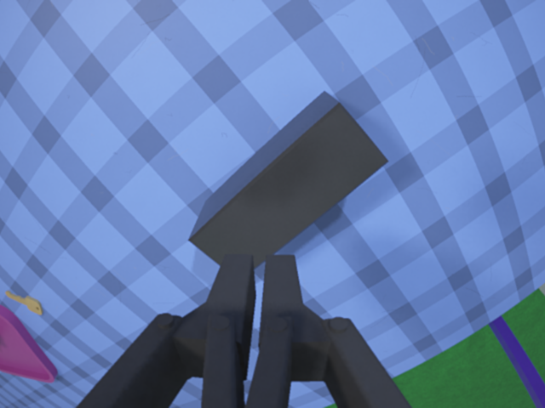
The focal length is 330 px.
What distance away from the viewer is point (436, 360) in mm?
1471

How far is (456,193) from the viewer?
191mm

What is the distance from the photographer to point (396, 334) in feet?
0.816

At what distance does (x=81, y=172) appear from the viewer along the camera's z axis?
7.41 inches

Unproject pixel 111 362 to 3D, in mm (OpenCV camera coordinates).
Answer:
(-166, 162, 277)

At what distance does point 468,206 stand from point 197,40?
20.0 cm

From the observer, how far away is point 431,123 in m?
0.171

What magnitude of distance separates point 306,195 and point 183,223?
0.096m

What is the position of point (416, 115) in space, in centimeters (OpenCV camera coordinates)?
(8.3, -5.1, 17.0)

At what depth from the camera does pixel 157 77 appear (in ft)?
0.536

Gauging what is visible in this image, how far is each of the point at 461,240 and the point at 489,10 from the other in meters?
0.158

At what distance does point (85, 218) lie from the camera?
8.00 inches

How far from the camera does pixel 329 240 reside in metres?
0.207

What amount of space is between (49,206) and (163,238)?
0.093 meters
